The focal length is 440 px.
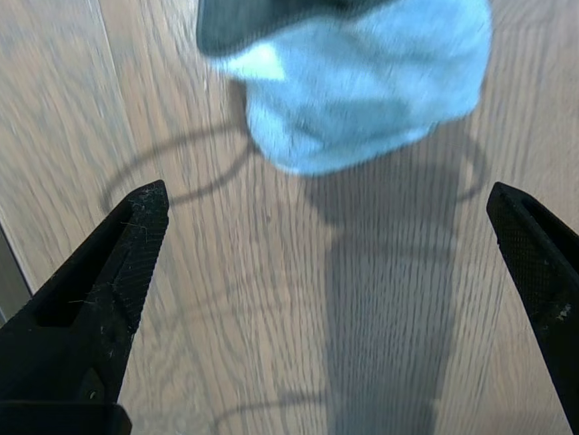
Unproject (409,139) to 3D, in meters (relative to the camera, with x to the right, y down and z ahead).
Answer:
(0.072, -0.047, 0.264)

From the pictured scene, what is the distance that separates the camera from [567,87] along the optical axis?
254mm

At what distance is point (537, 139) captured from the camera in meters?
0.270

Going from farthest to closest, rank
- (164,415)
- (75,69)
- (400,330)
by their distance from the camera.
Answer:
(164,415)
(400,330)
(75,69)

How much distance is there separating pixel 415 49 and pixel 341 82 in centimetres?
3.7

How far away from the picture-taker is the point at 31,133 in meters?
0.283

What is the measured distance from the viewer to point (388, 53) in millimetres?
191

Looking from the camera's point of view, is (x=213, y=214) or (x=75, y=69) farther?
(x=213, y=214)

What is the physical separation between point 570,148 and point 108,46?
0.948ft

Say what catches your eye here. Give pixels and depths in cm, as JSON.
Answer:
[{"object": "cloth", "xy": [346, 77], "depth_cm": 20.6}]

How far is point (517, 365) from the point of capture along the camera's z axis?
36.5 cm

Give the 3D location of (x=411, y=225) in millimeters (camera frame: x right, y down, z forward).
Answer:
(85, 6, 305)

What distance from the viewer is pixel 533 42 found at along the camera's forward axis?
243 mm

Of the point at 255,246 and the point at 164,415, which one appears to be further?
the point at 164,415

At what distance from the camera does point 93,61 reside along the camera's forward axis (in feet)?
0.852

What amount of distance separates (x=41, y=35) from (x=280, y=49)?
0.151m

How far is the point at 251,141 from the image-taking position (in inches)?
11.07

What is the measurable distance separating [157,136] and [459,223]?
0.694 ft
